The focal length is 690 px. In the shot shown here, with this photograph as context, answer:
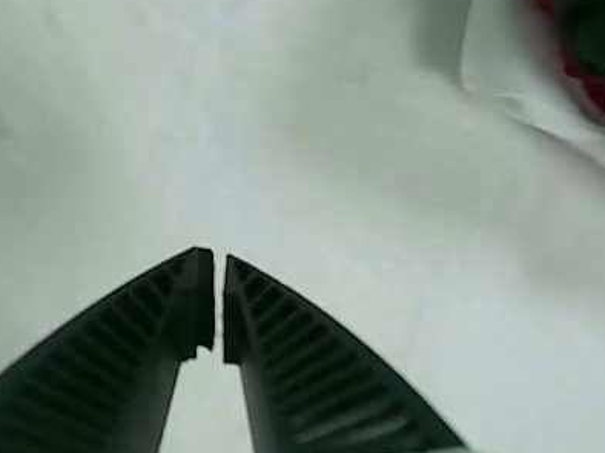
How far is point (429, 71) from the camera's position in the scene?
0.206 meters

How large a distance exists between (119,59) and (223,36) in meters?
0.029

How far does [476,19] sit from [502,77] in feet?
0.078

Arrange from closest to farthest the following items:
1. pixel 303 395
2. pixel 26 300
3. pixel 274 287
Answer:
pixel 303 395, pixel 274 287, pixel 26 300

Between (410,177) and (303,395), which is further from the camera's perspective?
(410,177)

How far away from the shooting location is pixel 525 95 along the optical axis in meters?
0.181

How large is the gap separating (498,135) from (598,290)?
0.184 feet

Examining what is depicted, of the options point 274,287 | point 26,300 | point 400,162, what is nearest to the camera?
point 274,287

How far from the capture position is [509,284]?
0.210 metres

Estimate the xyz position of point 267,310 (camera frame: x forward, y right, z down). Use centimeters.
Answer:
(11.6, -0.6, 1.4)

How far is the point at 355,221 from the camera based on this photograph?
196mm

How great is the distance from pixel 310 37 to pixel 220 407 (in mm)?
104

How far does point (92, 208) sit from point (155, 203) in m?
0.016

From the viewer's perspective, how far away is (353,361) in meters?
0.102

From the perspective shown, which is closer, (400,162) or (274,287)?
(274,287)

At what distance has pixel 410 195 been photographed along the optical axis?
202mm

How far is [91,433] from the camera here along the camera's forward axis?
8.7 centimetres

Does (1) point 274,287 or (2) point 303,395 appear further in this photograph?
(1) point 274,287

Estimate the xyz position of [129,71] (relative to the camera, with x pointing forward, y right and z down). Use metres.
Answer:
(0.178, -0.046, -0.041)

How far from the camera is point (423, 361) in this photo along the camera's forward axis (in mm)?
200

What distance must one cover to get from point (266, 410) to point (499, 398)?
131 mm

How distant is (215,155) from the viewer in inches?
7.26

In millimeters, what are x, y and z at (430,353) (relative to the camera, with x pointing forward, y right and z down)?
(201, 36, 36)
